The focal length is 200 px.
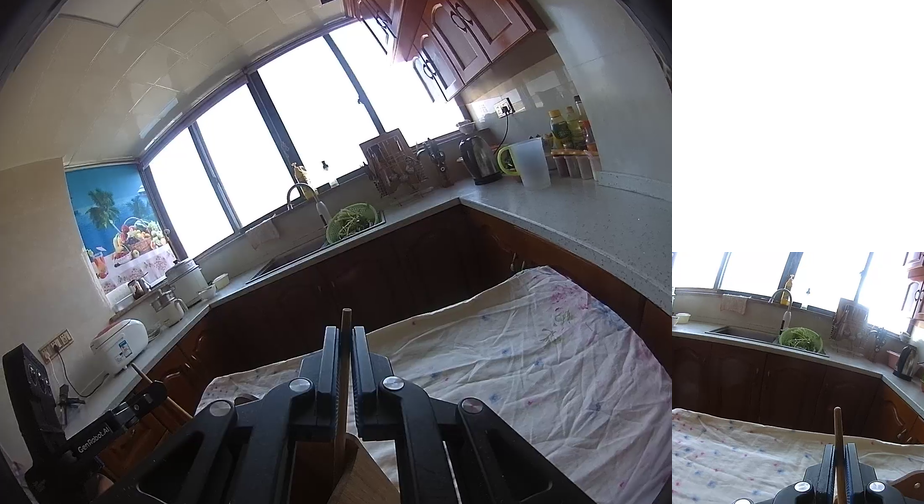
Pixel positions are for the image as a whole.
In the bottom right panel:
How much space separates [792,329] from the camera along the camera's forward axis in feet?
4.63

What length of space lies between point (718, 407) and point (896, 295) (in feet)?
6.06

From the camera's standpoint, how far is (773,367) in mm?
1142

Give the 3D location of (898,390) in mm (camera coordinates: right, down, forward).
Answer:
(526, 59, 936)

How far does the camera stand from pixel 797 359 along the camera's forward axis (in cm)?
112.6

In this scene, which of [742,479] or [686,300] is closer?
[742,479]

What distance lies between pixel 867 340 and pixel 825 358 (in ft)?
1.74

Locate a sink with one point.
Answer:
[743,333]

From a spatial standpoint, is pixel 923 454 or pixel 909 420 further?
pixel 909 420

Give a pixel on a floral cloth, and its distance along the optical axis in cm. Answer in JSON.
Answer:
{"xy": [698, 464], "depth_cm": 30.6}

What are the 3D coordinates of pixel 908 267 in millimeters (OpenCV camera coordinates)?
(894, -1023, 1324)

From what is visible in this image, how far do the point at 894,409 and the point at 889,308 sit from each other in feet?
4.05

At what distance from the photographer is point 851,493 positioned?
0.236 ft

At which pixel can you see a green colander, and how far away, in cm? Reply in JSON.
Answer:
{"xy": [801, 341], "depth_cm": 134.7}

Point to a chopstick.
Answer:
(838, 426)

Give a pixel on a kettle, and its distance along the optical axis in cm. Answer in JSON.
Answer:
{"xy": [906, 363], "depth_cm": 118.3}

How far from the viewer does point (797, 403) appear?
4.014ft

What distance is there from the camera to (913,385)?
108.4 centimetres

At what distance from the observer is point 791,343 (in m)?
1.34

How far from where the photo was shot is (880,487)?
69mm

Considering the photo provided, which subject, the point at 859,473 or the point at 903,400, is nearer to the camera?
the point at 859,473

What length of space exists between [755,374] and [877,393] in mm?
765
